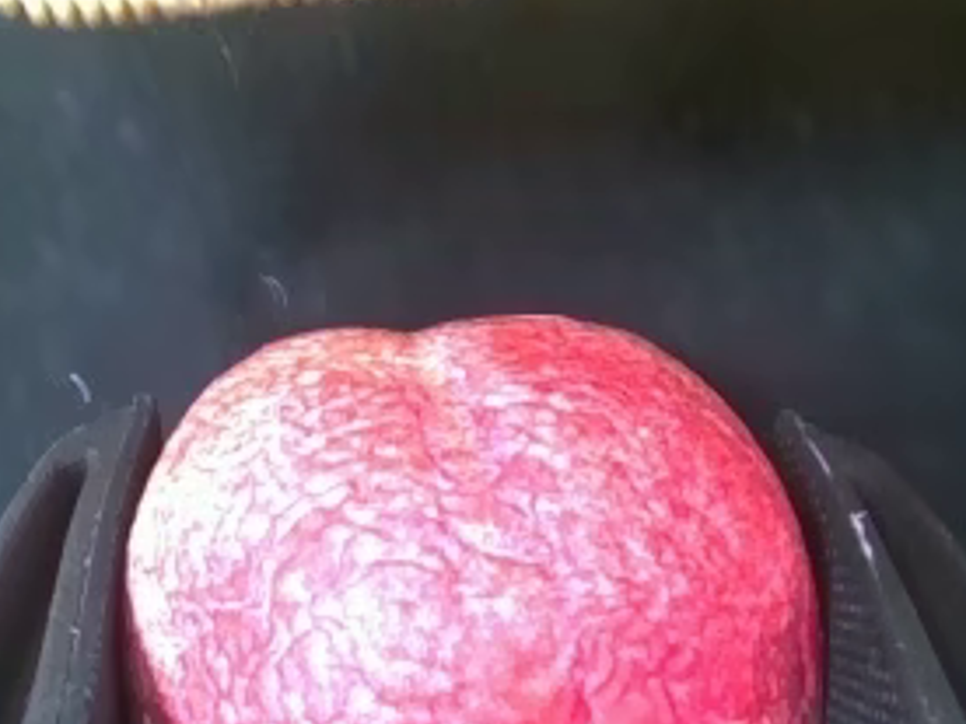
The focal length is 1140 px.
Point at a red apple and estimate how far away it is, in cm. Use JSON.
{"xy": [470, 589], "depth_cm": 8.8}
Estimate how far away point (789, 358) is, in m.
0.130
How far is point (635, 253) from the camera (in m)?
0.127
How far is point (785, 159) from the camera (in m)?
0.122
